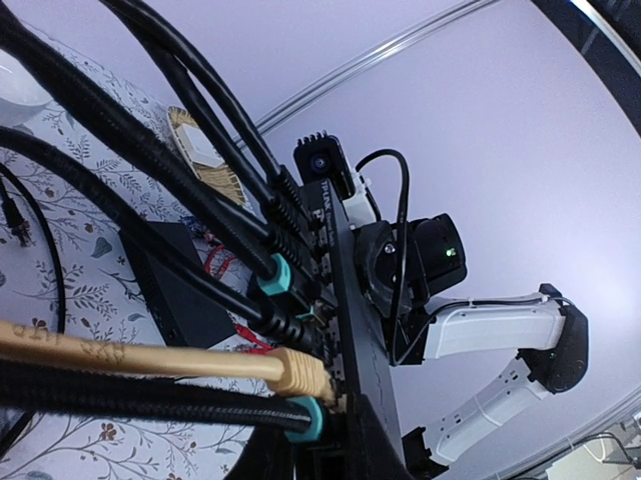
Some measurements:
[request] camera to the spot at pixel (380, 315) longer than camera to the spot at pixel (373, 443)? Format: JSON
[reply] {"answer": true}
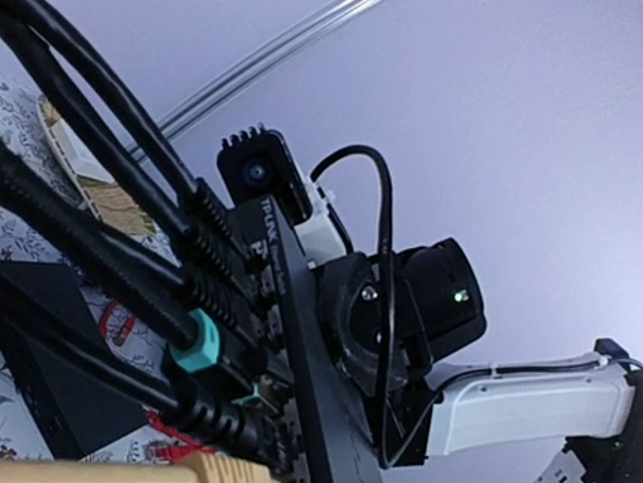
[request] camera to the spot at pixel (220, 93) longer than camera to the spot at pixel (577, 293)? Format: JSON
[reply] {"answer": true}
